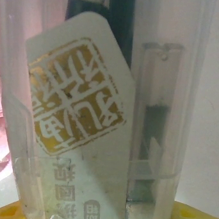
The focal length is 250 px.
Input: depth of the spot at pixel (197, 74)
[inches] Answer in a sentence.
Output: Relative to the camera, the spot at pixel (197, 74) sits at a depth of 6.7 inches.
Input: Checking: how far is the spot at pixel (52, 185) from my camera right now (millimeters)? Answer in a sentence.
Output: From the viewpoint of this photo, the spot at pixel (52, 185) is 73 millimeters away.
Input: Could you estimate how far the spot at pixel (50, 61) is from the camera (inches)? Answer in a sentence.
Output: In camera coordinates, the spot at pixel (50, 61) has a depth of 2.5 inches.
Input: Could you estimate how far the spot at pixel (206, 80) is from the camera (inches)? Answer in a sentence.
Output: Seen from the camera, the spot at pixel (206, 80) lies at a depth of 7.0 inches.
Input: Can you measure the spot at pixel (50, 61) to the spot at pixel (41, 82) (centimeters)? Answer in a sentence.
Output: In the real scene, the spot at pixel (50, 61) and the spot at pixel (41, 82) are separated by 0.6 centimeters, point to point.
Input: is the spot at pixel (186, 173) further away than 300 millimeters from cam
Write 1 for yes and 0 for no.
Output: 0
